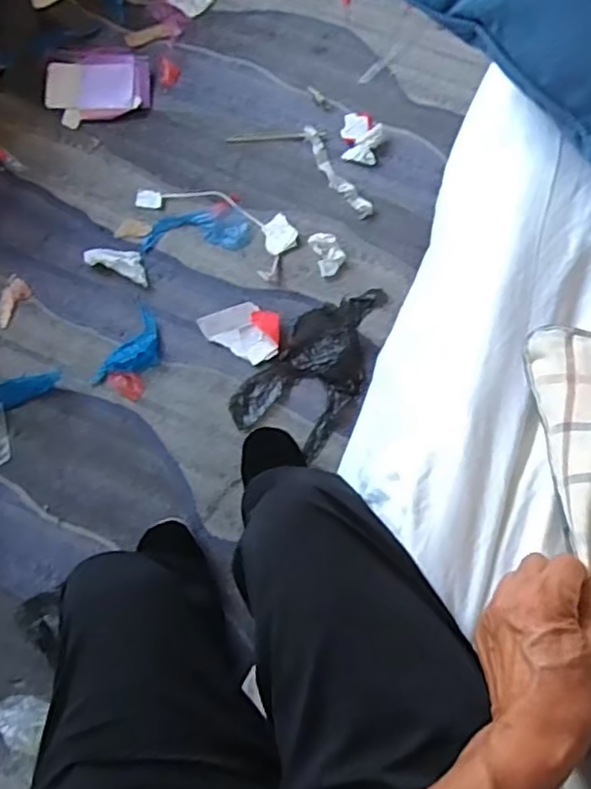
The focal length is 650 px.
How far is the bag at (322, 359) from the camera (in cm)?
108.5
